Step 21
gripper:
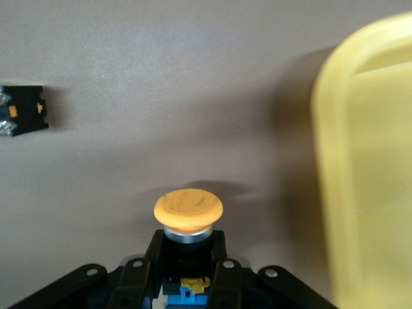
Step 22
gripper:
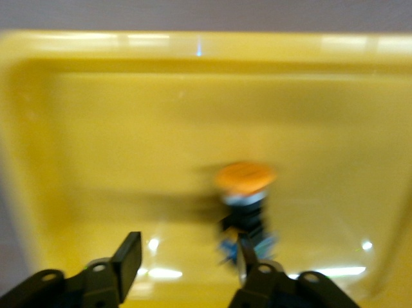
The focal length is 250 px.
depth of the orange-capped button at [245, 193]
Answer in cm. 18.4 cm.
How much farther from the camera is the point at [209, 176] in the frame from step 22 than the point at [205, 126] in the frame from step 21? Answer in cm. 3.3 cm.
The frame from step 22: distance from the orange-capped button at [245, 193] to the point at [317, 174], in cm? 6.7 cm.
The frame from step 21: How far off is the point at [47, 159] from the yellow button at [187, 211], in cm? 12.5 cm.
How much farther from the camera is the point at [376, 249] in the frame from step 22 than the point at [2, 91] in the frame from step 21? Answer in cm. 9.0 cm.
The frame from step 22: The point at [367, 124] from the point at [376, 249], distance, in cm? 13.1 cm.
